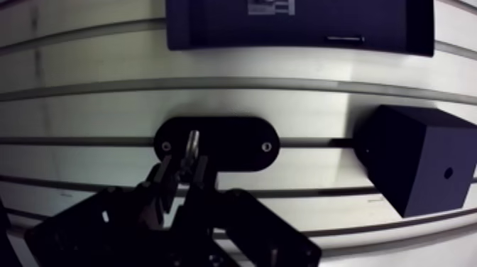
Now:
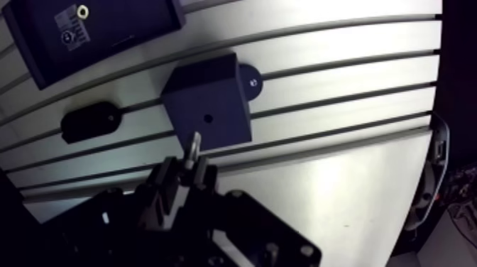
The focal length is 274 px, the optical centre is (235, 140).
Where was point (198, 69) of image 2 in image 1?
[422, 112]
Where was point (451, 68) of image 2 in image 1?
hidden
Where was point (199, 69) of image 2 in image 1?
[426, 113]
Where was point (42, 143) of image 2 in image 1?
[89, 154]
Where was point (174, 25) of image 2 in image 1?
[408, 50]
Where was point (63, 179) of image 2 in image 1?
hidden
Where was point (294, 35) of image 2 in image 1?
out of view
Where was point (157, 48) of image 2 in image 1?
[371, 71]
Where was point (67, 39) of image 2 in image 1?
out of view
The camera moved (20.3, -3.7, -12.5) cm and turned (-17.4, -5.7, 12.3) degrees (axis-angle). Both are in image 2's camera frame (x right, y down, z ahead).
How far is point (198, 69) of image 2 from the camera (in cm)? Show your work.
Match in image 1: (422, 112)
Lens distortion: too large to triangulate
Depth ≈ 28.1 cm
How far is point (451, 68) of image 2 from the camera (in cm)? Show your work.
Match in image 1: hidden, so can't triangulate
Depth ≈ 119.4 cm
